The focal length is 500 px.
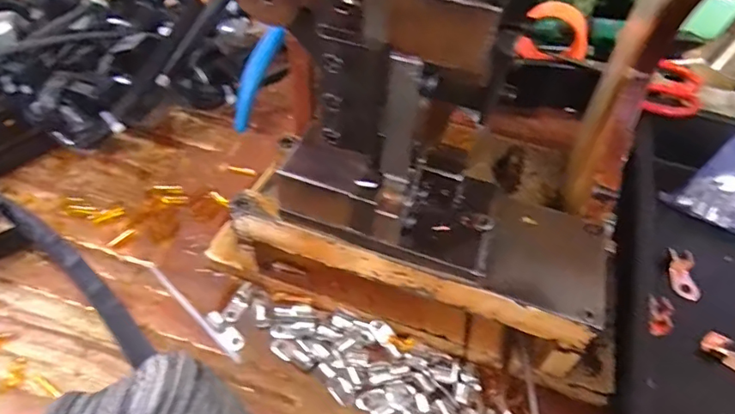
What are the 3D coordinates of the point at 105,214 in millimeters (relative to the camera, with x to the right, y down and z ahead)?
(-223, 6, 425)

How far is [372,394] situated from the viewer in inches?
13.08

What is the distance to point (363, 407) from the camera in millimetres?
330

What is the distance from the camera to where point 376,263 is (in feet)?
1.034

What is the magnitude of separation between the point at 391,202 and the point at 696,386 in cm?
25.6

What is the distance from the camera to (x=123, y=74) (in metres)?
0.461

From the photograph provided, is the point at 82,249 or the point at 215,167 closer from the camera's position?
the point at 82,249

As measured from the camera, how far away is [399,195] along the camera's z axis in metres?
0.289

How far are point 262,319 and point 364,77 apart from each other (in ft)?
0.686

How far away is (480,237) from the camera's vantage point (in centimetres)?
31.2

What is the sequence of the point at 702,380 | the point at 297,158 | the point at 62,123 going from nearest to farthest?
the point at 297,158 < the point at 702,380 < the point at 62,123

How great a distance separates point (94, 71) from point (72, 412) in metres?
0.343

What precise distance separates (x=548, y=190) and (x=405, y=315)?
0.181 m

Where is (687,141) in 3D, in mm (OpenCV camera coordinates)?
(434, -89, 680)

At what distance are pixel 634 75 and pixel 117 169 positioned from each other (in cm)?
43.5

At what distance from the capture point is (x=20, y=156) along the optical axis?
0.467m

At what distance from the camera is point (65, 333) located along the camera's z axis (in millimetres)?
354

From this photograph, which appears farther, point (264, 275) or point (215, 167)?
point (215, 167)

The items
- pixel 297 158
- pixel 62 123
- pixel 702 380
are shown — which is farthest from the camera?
pixel 62 123

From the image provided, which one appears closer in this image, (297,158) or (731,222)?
(297,158)

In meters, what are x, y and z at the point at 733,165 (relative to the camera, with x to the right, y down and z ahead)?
(0.325, -0.037, 0.444)

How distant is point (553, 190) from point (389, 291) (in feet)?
0.602

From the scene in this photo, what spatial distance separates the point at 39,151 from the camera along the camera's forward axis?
18.82 inches
